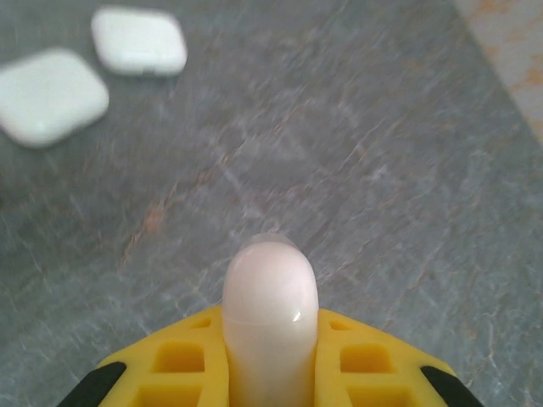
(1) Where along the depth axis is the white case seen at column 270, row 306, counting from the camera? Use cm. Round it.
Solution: Approx. 7cm.
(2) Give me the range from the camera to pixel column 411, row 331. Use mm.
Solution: Approx. 264mm.
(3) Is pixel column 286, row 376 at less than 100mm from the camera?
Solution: Yes.
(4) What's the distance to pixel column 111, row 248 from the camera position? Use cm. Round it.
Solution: Approx. 19cm.
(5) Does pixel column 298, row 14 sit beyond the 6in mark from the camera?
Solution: Yes.
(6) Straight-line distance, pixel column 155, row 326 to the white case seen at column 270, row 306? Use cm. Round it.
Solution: Approx. 14cm.
